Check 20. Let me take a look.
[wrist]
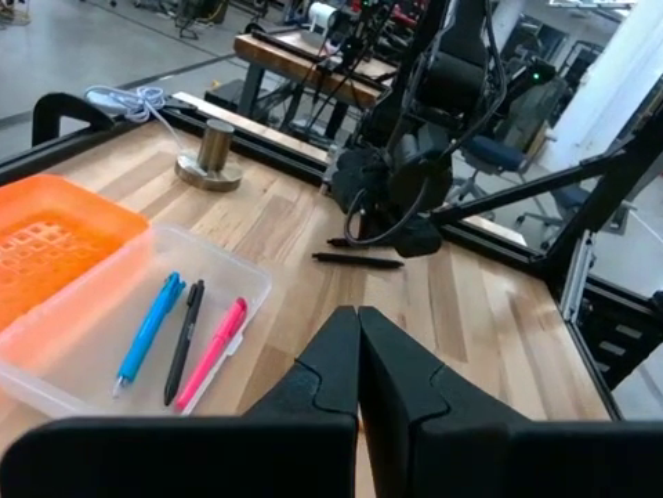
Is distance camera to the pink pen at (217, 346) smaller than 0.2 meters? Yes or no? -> no
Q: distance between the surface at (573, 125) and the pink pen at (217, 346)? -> ~5.269 meters
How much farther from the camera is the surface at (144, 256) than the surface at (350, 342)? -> ~0.353 meters
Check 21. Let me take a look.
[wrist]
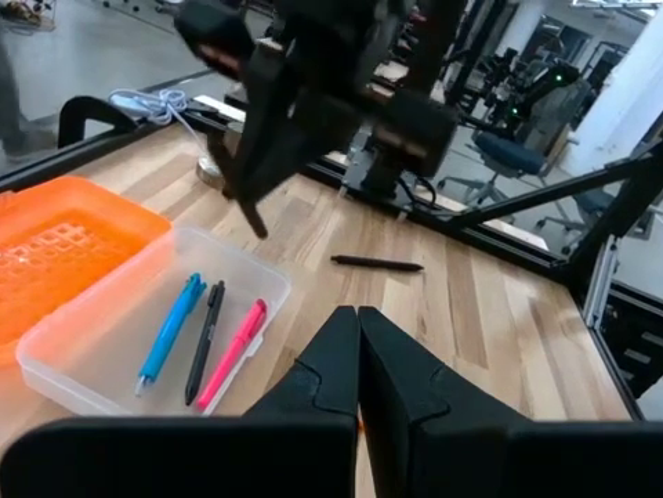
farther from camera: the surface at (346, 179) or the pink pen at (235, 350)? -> the surface at (346, 179)
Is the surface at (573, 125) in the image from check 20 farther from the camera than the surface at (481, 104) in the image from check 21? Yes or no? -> yes
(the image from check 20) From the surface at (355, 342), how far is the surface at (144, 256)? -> ~0.401 meters
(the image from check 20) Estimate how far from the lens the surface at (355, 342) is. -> ~0.084 meters
